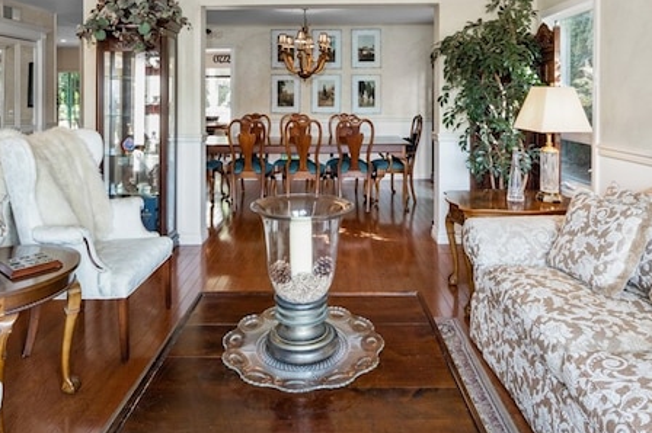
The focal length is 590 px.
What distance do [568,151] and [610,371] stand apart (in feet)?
10.4

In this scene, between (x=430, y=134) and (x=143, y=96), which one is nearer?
(x=143, y=96)

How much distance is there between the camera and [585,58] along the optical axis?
407cm

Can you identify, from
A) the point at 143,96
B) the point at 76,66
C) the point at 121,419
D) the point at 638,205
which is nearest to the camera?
the point at 121,419

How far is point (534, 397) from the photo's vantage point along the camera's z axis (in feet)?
6.93

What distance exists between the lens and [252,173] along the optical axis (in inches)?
265

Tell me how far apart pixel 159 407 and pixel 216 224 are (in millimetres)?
4953

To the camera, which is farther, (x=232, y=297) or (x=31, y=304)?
(x=232, y=297)

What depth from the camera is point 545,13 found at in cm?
470

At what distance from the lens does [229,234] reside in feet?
19.0

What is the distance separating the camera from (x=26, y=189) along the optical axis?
2.59 metres

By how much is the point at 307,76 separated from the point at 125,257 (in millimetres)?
6455

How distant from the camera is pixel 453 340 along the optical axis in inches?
120

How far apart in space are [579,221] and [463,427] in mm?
1501

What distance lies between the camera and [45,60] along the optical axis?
783cm

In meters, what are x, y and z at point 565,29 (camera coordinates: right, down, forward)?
(1.81, -1.41, 4.45)

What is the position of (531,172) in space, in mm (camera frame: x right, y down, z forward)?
(1689, -363, 4804)

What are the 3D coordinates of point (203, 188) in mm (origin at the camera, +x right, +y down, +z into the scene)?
(-1122, -257, 5409)

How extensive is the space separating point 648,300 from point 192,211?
4.00 meters

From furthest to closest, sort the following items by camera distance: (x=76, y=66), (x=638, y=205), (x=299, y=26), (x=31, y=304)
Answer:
(x=76, y=66) > (x=299, y=26) > (x=638, y=205) > (x=31, y=304)

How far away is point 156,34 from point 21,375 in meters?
3.08

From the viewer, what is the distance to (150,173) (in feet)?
16.8

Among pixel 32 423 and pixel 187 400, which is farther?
pixel 32 423
